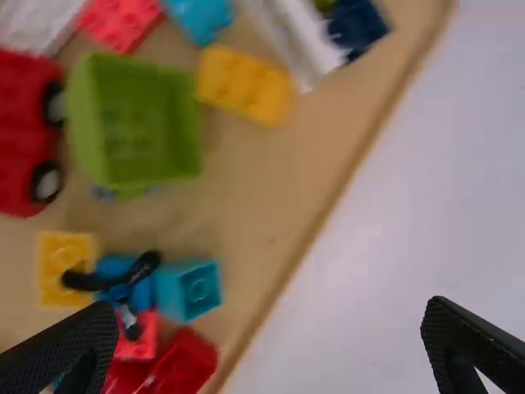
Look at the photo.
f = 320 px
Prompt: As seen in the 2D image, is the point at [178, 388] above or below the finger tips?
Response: below

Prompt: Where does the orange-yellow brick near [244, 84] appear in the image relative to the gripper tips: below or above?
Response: above

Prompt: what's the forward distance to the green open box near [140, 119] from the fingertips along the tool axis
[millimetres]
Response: 105 mm

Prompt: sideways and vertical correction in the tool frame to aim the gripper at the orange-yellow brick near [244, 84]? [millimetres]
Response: 15 mm left, 50 mm up

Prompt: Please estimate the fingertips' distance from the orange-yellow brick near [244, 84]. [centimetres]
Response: 14.1 cm

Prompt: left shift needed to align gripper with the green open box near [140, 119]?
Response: yep

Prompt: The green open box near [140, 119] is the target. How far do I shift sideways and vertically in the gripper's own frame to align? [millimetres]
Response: 71 mm left, 36 mm up

